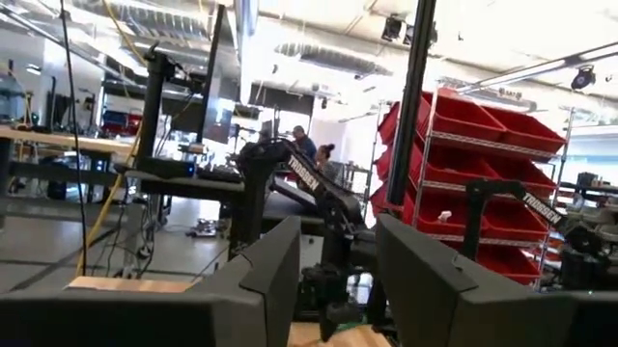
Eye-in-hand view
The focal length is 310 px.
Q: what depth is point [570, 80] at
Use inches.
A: Its depth is about 170.1 inches.
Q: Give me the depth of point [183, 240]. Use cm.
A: Close to 346.8 centimetres.
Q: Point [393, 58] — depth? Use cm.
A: I'd estimate 446.2 centimetres.
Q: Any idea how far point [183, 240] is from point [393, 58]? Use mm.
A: That's roughly 3673 millimetres.
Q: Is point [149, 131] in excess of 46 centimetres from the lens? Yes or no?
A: Yes
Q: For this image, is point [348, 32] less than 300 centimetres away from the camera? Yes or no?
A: No
